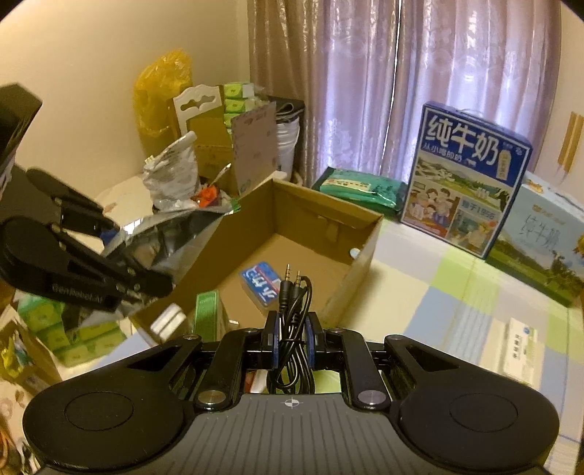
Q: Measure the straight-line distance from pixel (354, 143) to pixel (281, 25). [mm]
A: ~936 mm
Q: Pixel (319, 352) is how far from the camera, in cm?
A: ~9.4 cm
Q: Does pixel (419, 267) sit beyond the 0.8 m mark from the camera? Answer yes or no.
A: No
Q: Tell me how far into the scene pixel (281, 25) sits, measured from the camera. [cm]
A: ~129.4 cm
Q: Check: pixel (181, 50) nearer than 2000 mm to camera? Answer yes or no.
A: Yes
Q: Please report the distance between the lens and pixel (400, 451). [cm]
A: ~3.9 cm
